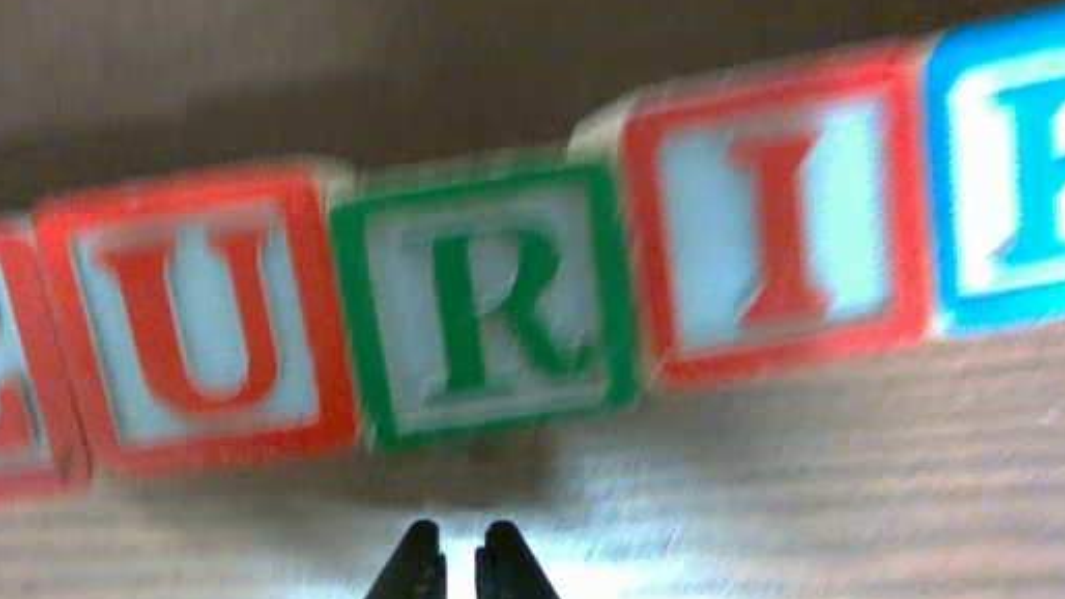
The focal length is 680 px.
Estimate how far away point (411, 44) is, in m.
0.09
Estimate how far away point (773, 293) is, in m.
0.07
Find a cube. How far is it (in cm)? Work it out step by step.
Pixel: (481, 255)
Endpoints: (349, 320), (627, 271)
Span in pixels = √((627 - 349)² + (320 - 271)²) = 282 px
True span ≈ 2.9 cm
Depth = focal length × true span / span in pixels = 680 × 2.9 / 282 = 7.0 cm
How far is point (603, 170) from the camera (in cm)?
6.8
